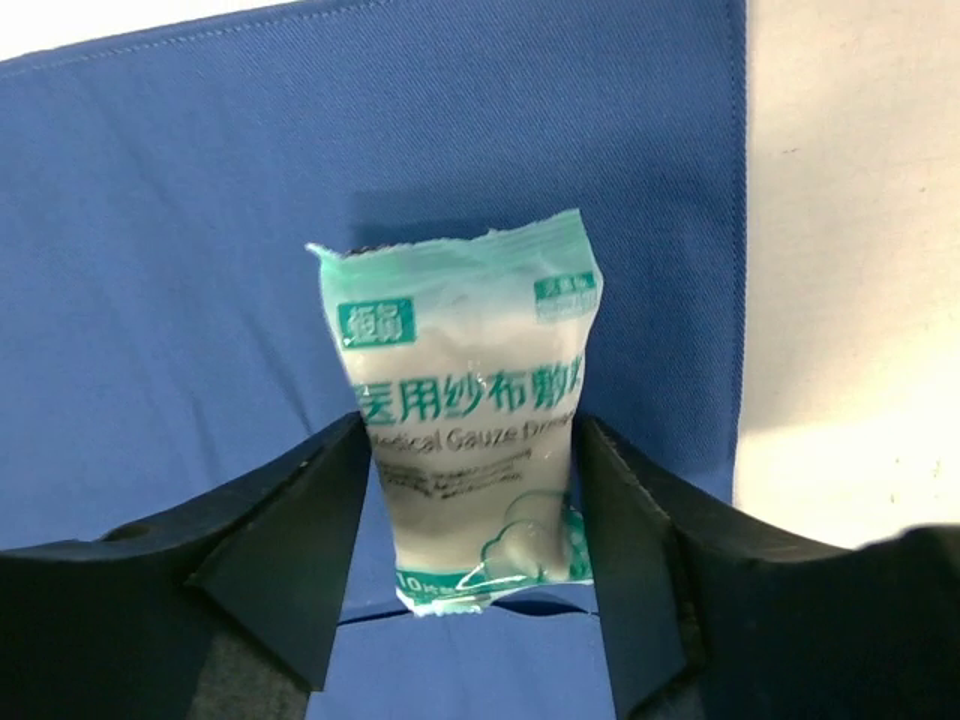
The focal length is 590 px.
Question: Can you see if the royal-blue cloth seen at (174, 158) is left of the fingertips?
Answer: yes

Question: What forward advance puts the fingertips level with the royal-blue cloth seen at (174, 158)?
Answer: 31mm.

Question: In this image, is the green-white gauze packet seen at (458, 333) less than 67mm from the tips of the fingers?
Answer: yes

